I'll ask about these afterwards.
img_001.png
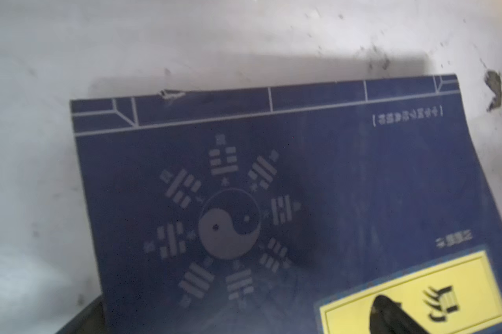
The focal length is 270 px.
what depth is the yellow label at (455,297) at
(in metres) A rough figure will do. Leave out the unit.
0.12
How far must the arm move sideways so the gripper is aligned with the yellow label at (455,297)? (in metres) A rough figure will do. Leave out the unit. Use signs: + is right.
0.10
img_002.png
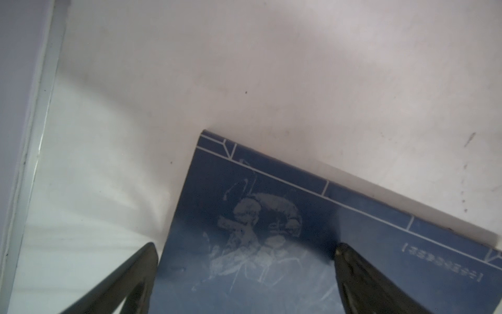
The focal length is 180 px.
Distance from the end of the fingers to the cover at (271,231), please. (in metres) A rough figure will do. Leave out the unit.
0.02
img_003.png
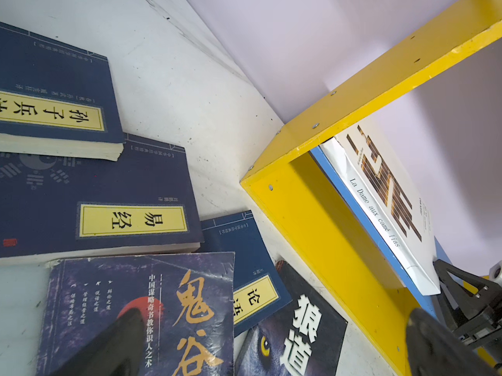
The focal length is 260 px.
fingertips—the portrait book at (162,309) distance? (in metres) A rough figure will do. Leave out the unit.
0.19
